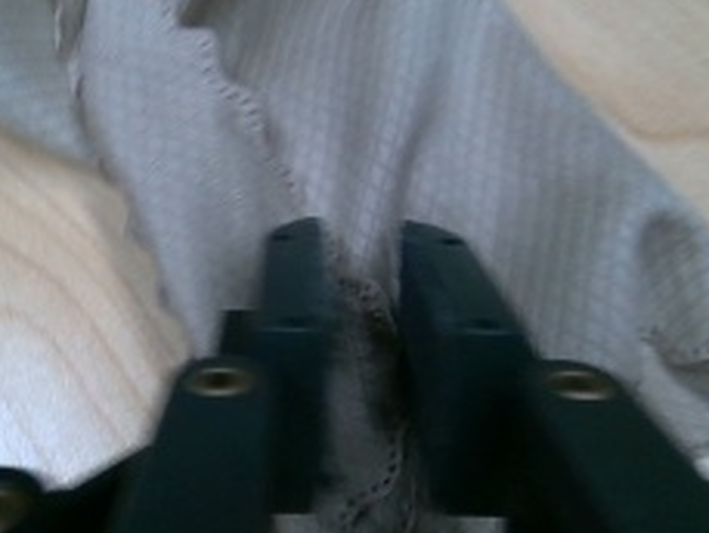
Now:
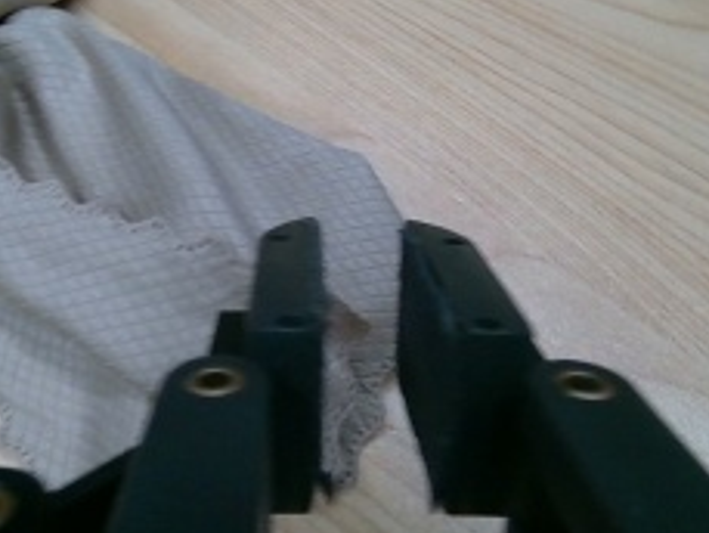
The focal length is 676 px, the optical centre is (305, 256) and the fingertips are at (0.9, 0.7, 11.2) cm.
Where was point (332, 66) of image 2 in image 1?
[678, 34]
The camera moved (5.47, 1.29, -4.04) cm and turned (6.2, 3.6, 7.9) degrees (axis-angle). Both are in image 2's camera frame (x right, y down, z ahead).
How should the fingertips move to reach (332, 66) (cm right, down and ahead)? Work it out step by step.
Same point in image 1: (678, 34)
Lens distortion: small
With the camera's turn undone = (678, 34) rotated by (-6.2, -3.6, -7.9) degrees = (587, 75)
Parallax in x = 587 - 332 = 255 px
Pixels from centre = 587 - 305 = 282 px
Depth = (focal length * move right - pixels from centre * move ahead) / parallax = (676 * 5.47 - 282 * (-4.04)) / 255 = (3697.72 - (-1139.28)) / 255 = 4837 / 255 = 19.0 cm
Right of the camera = (x - centre x) * depth / focal length = (332 - 305) * 19.0 / 676 = 0.8 cm
Down from the camera = (y - centre y) * depth / focal length = (66 - 256) * 19.0 / 676 = -5.3 cm
Offset = (right, down, depth) - fingertips = (0.8, -5.3, 19.0) - (0.9, 0.7, 11.2) = (-0.1, -6.0, 7.8) cm
Between the fingers? no
